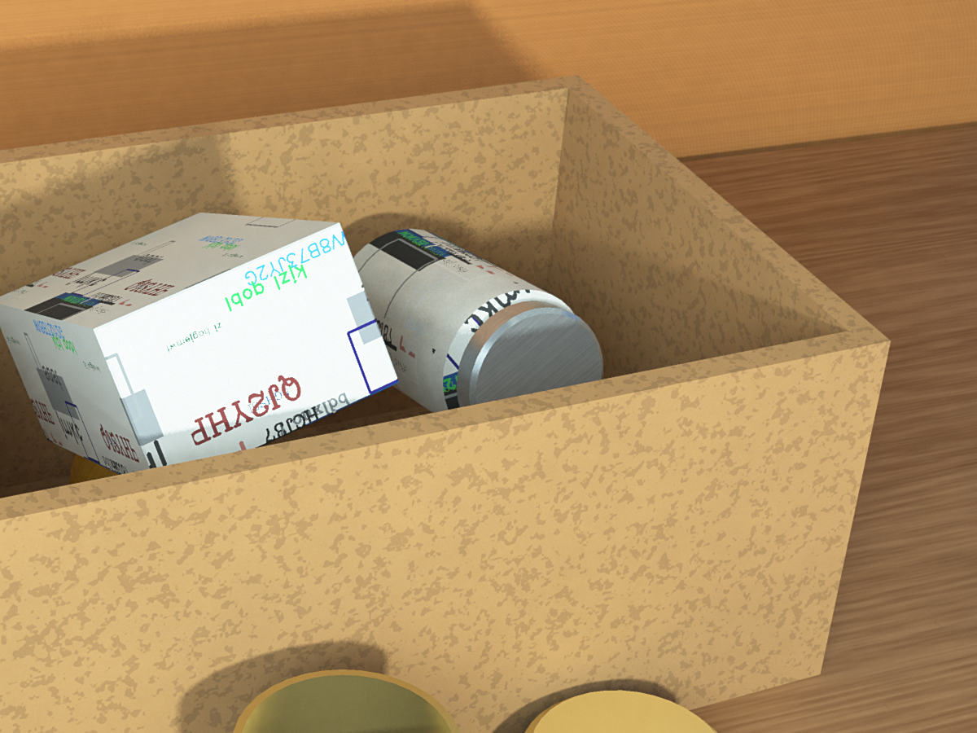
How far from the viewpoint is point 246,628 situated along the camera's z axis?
798 mm

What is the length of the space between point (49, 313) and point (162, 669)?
15.0cm

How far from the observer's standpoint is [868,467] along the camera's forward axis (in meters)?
1.11

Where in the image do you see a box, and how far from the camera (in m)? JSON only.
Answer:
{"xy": [197, 340], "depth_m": 0.796}

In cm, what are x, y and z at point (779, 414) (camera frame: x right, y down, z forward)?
(11.4, 1.9, 86.7)

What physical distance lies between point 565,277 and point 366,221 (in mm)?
110

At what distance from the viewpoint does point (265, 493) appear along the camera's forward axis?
0.77m

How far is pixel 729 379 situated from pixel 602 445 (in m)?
0.06

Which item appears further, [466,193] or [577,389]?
[466,193]

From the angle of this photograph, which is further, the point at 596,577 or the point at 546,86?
the point at 546,86

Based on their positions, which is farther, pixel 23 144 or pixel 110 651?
pixel 23 144

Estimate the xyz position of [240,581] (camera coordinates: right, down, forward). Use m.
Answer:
(-0.088, 0.076, 0.785)

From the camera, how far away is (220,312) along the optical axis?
31.46 inches

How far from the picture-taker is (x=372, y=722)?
79.6 centimetres

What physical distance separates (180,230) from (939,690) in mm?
383

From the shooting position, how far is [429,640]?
843 mm

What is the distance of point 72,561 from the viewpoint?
0.75 m

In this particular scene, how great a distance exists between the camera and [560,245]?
1.09 m
